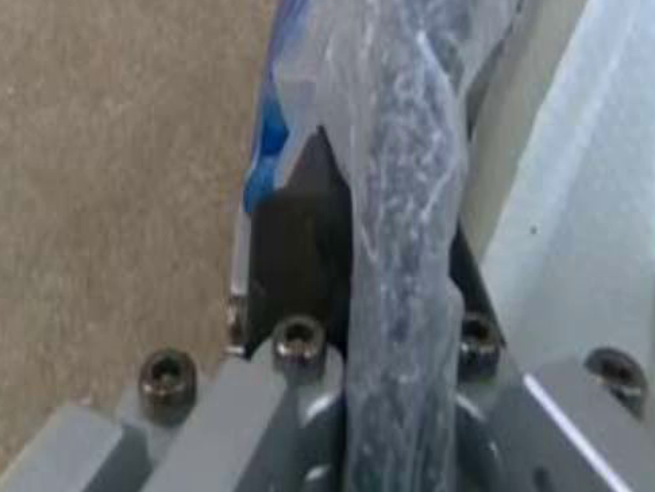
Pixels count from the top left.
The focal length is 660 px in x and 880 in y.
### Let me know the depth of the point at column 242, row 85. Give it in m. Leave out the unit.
0.410

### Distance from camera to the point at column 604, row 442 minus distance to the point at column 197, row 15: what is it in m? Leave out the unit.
-0.340

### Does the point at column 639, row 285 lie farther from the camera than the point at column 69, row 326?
No

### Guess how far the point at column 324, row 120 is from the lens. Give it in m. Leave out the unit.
0.125

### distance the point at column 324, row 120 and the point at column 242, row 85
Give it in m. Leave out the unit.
0.295

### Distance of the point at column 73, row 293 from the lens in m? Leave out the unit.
0.378

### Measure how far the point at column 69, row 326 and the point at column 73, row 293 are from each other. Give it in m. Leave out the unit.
0.014

